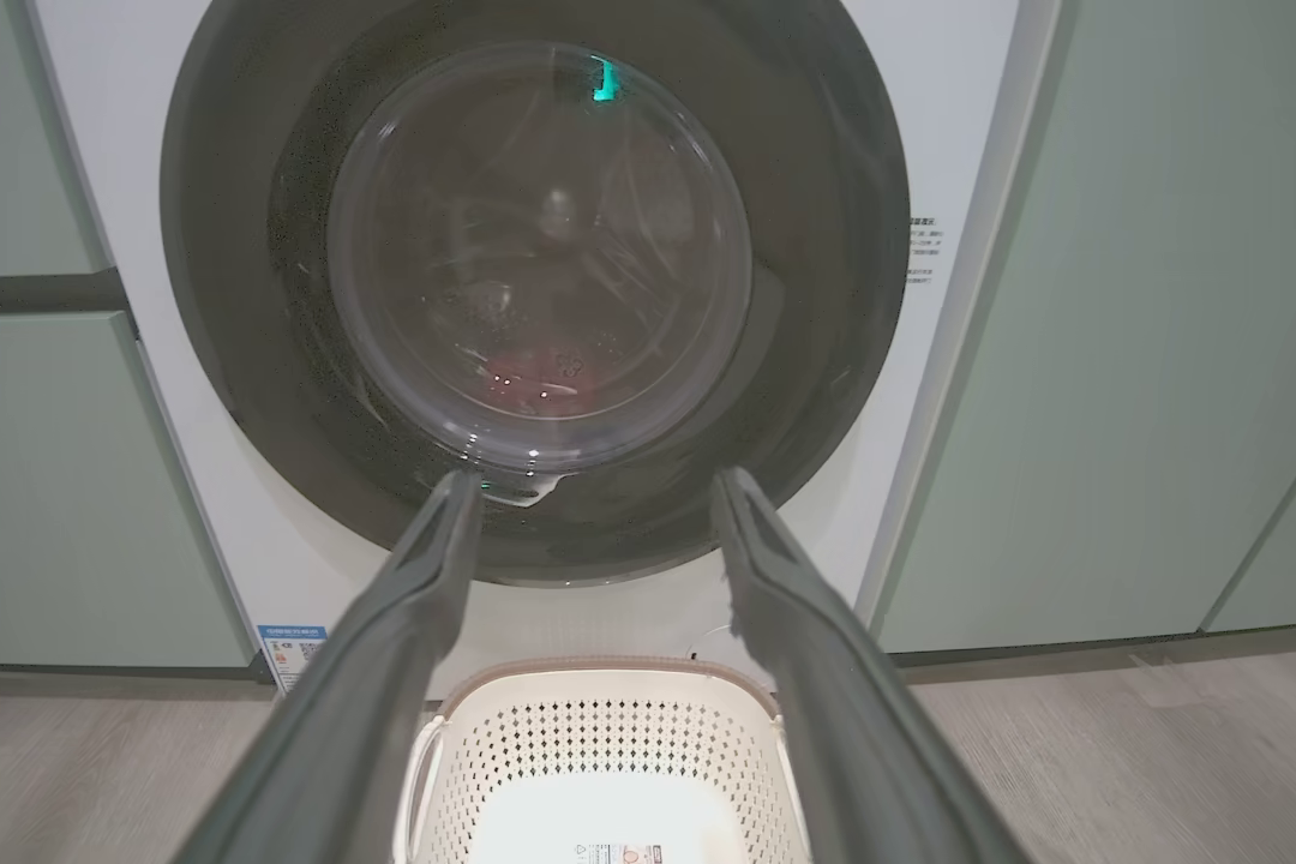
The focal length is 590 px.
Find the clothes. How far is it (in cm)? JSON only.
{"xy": [534, 375], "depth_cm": 47.7}
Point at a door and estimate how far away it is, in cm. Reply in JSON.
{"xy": [598, 479], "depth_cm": 47.1}
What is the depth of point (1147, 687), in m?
0.684
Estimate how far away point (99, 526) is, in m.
0.509
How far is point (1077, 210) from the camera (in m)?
0.409
